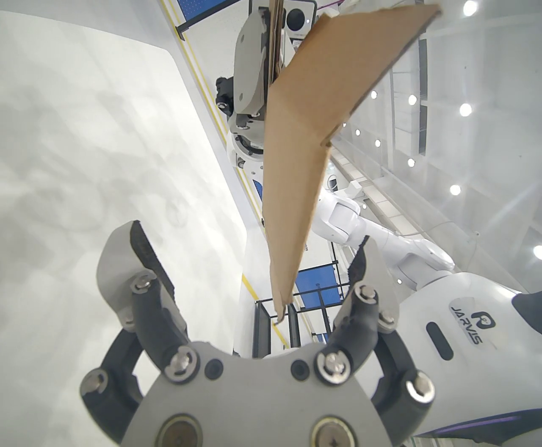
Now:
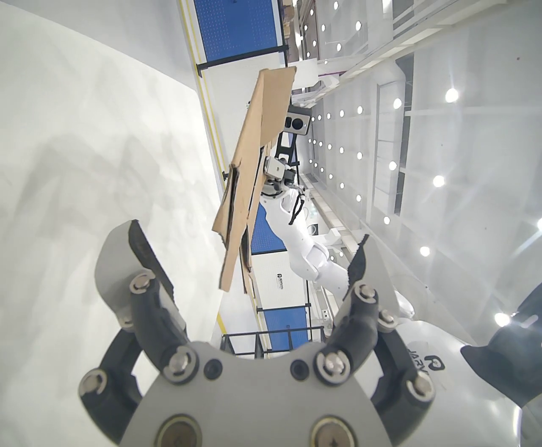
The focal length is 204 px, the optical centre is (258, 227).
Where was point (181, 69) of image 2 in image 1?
[162, 36]
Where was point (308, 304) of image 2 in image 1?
[335, 262]
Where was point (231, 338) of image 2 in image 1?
[263, 303]
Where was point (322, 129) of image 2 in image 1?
hidden
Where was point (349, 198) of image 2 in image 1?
[367, 145]
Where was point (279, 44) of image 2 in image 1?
out of view
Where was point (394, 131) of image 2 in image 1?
[410, 58]
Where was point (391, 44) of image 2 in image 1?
out of view
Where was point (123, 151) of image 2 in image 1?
[84, 138]
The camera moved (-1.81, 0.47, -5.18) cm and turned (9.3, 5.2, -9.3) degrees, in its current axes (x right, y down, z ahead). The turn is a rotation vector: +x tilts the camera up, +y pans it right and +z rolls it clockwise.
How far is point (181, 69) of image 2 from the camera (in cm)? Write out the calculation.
Match in image 1: (162, 36)
Lens distortion: too large to triangulate
Depth by eye ≈ 206.5 cm
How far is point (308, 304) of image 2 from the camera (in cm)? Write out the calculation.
Match in image 1: (335, 262)
Lens distortion: small
With the camera's turn undone = (335, 262) rotated by (-9.3, -5.2, 9.3) degrees = (308, 307)
Shift in y = 307 - 304 = 3 px, too small to triangulate
Depth by eye ≈ 369.6 cm
